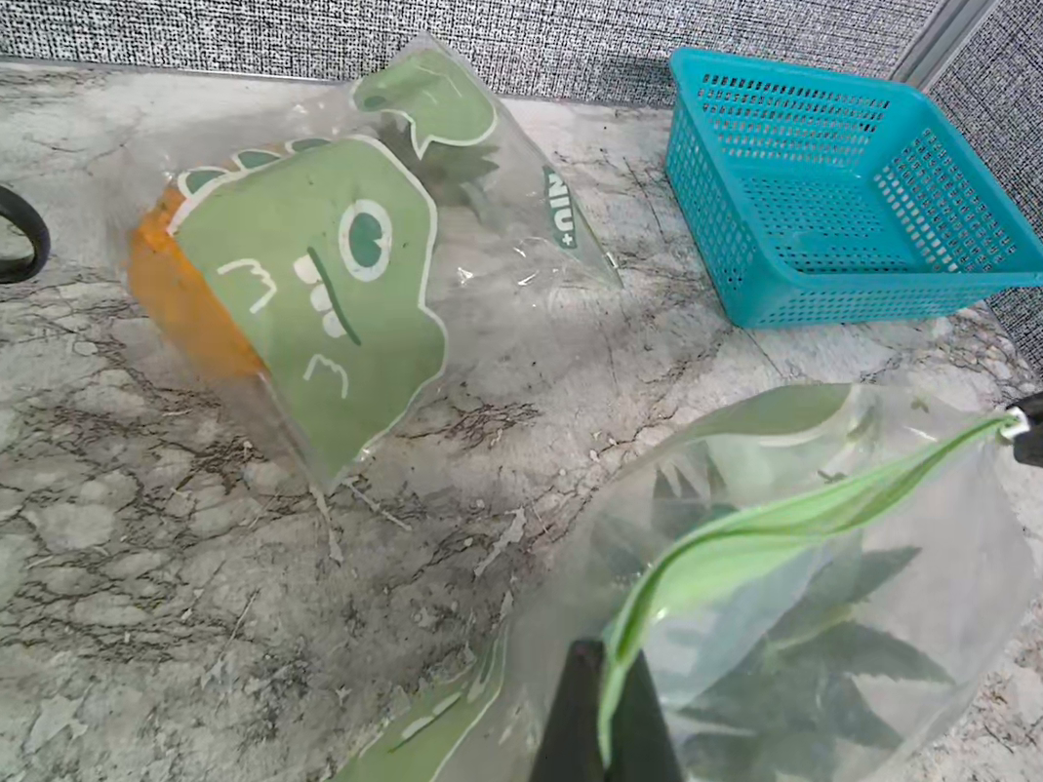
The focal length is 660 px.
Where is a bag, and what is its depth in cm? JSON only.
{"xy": [360, 225], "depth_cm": 37.7}
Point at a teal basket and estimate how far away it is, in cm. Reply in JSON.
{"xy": [848, 213], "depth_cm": 72.1}
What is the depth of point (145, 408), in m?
0.364
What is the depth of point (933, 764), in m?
0.410
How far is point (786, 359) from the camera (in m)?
0.564
